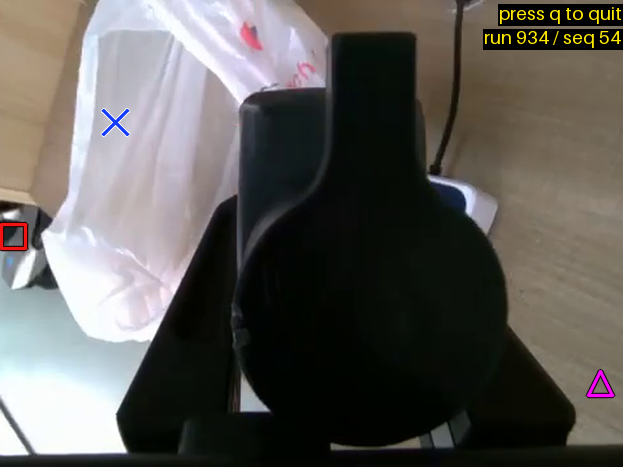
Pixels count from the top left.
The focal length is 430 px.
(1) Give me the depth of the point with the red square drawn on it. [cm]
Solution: 165.9 cm
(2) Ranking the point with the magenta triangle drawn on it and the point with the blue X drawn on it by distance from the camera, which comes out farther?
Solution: the point with the blue X drawn on it
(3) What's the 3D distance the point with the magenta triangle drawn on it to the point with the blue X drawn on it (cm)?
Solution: 42.4 cm
